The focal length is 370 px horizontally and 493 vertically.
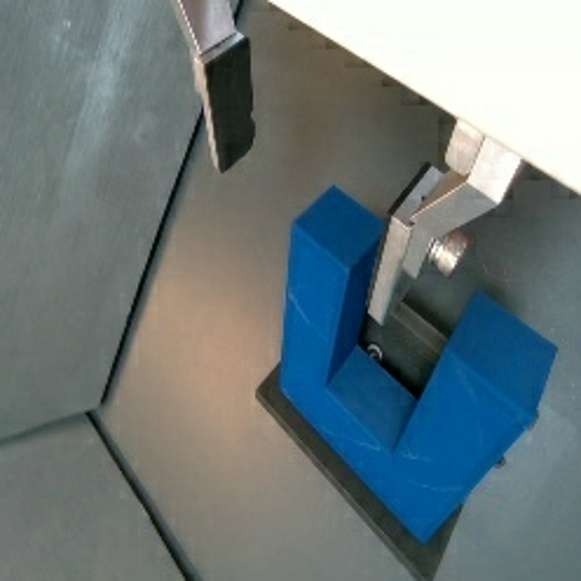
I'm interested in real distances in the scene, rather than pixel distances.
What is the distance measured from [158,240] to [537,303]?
0.279 m

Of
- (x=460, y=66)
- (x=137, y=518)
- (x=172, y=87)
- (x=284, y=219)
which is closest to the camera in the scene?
(x=460, y=66)

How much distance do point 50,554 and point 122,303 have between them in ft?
0.534

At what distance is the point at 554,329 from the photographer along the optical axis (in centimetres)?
18.9

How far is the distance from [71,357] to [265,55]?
0.257m

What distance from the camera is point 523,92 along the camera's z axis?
57 mm

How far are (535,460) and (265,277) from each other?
18.0cm

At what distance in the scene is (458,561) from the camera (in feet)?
0.677

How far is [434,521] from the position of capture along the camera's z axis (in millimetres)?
171

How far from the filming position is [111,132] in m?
0.283

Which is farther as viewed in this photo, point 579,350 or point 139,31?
point 139,31

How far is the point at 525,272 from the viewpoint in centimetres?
19.5

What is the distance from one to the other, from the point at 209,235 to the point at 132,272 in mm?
79

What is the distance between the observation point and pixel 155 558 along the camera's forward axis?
0.292 meters

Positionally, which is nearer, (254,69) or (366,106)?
(366,106)

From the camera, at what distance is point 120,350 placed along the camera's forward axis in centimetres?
33.7

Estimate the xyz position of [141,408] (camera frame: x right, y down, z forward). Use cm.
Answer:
(-13.3, 8.0, 32.3)

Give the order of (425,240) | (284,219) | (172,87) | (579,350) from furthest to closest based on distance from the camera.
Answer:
1. (172,87)
2. (284,219)
3. (579,350)
4. (425,240)

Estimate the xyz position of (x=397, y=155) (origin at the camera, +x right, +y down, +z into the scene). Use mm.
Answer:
(66, -62, 227)

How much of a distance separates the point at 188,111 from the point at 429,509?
0.866ft

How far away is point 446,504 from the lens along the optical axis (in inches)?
6.31

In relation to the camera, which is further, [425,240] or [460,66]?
[425,240]

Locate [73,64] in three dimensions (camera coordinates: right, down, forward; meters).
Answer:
(-0.161, -0.126, 0.266)
